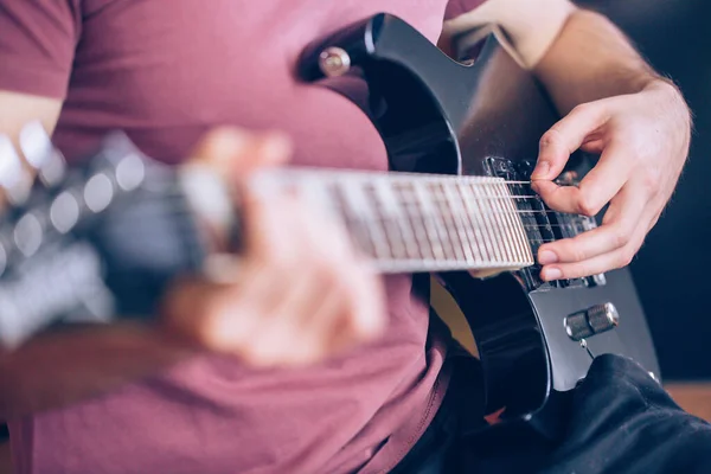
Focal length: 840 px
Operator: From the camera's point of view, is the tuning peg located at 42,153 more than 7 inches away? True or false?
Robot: true
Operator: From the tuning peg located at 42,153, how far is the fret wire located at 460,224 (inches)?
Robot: 10.2
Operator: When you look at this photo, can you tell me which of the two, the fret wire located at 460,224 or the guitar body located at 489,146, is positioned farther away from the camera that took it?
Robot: guitar body
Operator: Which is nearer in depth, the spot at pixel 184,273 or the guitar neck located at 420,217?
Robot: spot at pixel 184,273
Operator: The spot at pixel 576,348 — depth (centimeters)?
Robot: 67.2
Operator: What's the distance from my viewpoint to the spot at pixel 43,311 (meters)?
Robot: 0.336
